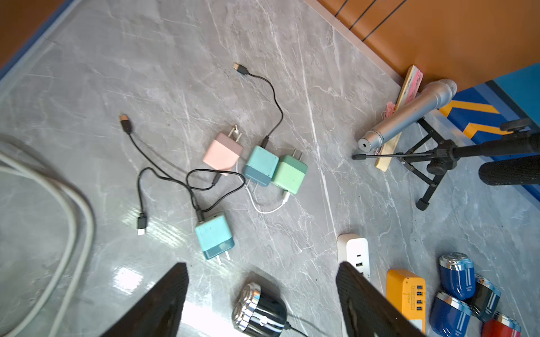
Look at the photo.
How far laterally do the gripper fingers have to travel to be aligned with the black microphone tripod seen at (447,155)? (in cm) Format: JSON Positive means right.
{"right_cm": 26.4}

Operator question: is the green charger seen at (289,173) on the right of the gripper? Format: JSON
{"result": true}

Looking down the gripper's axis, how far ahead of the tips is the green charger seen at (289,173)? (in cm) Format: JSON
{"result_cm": 18.3}

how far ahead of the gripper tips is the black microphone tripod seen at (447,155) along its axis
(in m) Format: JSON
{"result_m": 0.186}

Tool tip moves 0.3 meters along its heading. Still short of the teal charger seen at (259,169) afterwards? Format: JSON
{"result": false}

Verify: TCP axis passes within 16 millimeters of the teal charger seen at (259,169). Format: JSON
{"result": false}

